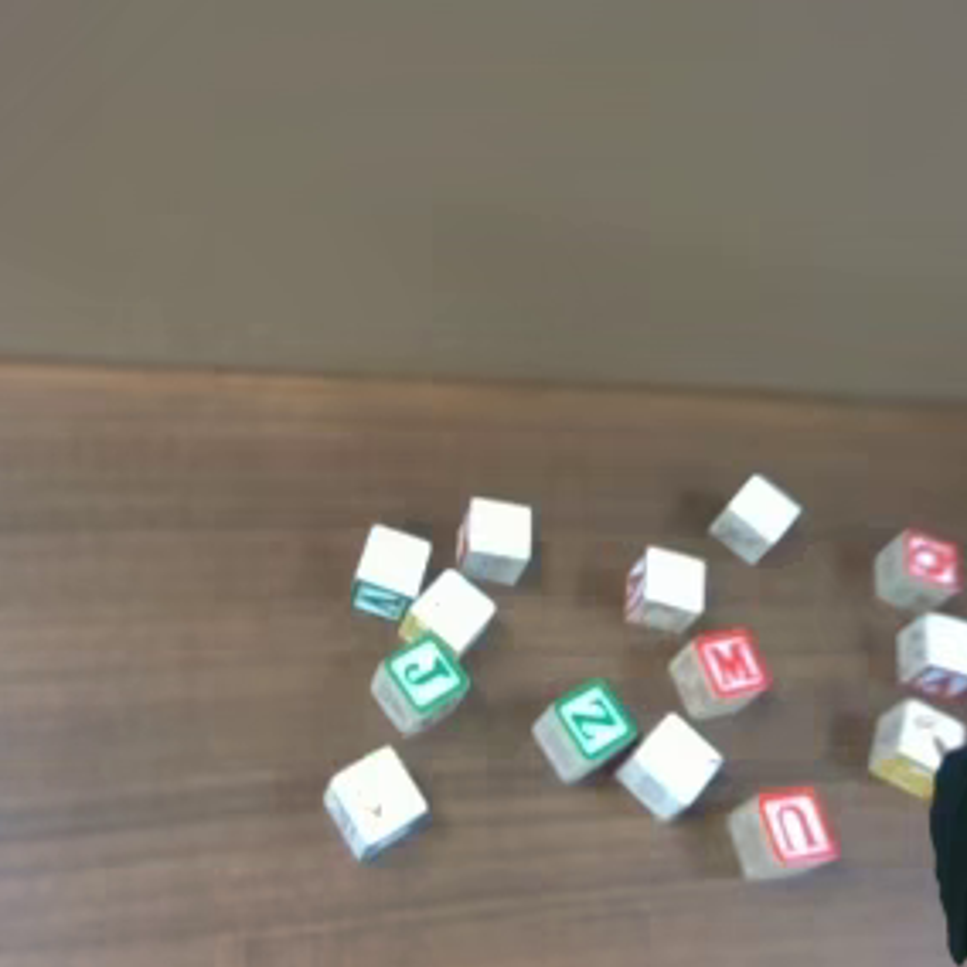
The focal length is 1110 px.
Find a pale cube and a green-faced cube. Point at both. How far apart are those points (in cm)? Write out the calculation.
Pale cube: at (376, 801), depth ≈ 45.1 cm
Green-faced cube: at (587, 730), depth ≈ 48.7 cm
Offset across the image ≈ 9.3 cm
Depth offset = 48.7 - 45.1 = 3.6 cm
Straight-line distance = √(offset across the image² + depth offset²) = √(9.3² + 3.6²) = 10.0 cm
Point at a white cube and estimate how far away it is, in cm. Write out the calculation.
Location: (672, 767)
Edge pixels: (639, 799), (699, 739)
Size in pixels = √((699 - 639)² + (799 - 739)²) = 85 px
Real size ≈ 3.8 cm
Depth = focal length × real size / size in pixels = 1110 × 3.8 / 85 = 49.6 cm
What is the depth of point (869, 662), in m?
0.572
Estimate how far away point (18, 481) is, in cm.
53.6
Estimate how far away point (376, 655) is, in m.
0.519
